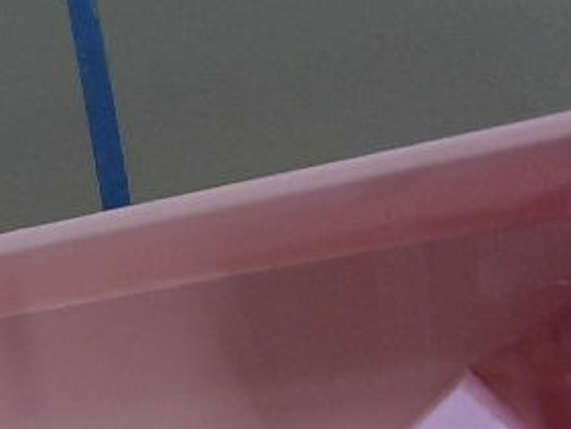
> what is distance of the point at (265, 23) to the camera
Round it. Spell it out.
thirty-one centimetres
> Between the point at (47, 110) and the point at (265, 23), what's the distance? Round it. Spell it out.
eight centimetres
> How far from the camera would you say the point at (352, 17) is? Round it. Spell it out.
thirty centimetres
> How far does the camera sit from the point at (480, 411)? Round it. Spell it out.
twenty-two centimetres
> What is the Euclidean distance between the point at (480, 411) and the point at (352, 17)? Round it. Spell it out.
fourteen centimetres
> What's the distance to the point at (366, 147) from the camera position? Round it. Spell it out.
thirty centimetres
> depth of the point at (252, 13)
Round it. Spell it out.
thirty-one centimetres
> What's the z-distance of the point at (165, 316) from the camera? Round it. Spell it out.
thirty centimetres
